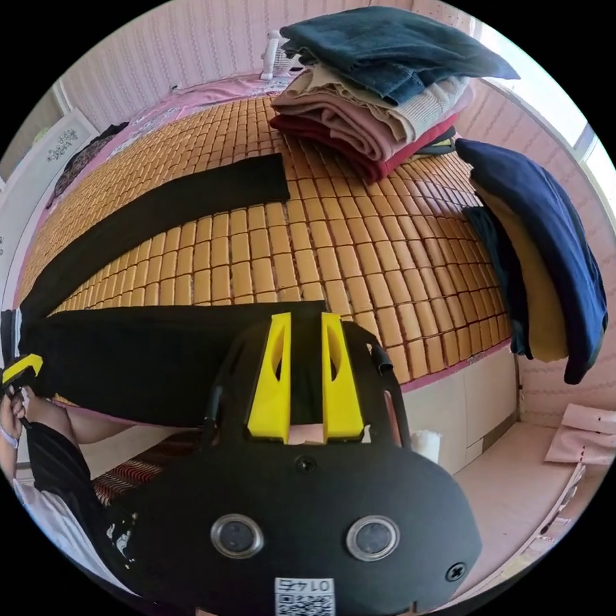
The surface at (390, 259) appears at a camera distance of 18.1 cm.
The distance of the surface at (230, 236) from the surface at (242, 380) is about 16.3 cm.
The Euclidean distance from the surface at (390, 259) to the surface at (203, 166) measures 30.1 cm.
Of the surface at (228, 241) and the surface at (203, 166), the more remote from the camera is the surface at (203, 166).
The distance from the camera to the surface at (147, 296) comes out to 16.2 cm.
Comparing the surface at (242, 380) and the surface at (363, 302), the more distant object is the surface at (363, 302).
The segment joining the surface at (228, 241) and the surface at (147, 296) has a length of 10.9 cm.
